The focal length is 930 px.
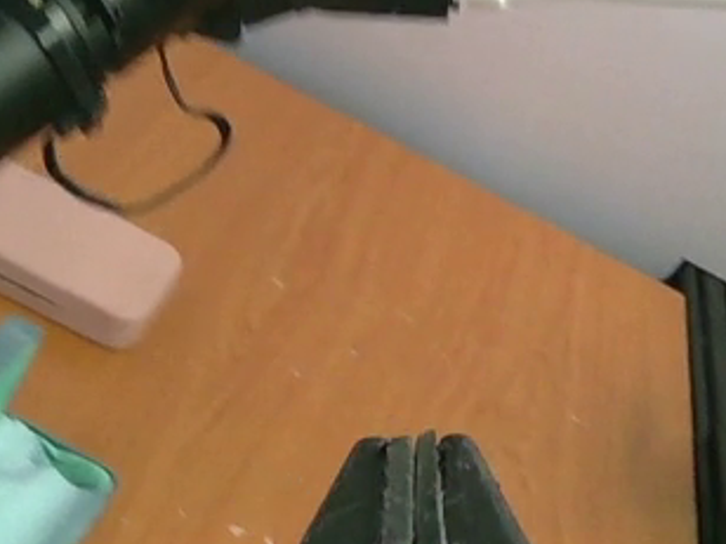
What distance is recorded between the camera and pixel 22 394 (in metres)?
0.48

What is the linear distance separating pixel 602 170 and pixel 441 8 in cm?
59.0

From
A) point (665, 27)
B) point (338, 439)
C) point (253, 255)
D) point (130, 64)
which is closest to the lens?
point (130, 64)

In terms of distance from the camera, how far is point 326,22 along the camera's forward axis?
825mm

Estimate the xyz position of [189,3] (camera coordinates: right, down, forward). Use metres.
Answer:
(-0.054, -0.084, 0.283)

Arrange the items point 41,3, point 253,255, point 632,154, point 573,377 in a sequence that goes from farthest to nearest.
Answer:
point 632,154, point 573,377, point 253,255, point 41,3

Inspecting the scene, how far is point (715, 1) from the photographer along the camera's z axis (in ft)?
0.97

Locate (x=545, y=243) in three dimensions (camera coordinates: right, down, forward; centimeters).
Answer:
(15.9, -2.5, 79.8)

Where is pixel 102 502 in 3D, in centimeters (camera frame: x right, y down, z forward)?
(-12.0, 10.6, 44.8)

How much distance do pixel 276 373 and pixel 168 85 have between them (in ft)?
0.93

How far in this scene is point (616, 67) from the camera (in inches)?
30.64

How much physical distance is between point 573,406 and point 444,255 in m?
0.15

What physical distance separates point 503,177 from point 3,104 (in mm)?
651

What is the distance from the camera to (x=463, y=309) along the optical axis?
68.7 centimetres

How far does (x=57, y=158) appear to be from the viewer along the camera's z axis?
2.032ft

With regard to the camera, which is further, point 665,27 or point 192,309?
point 665,27

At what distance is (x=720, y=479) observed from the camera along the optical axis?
2.109 ft

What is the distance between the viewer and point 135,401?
51.2 cm

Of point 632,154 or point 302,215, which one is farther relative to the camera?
point 632,154

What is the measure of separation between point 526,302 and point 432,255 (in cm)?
8.3

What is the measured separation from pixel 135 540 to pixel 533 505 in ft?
0.80

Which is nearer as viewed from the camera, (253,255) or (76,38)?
(76,38)

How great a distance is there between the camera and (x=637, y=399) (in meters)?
0.69
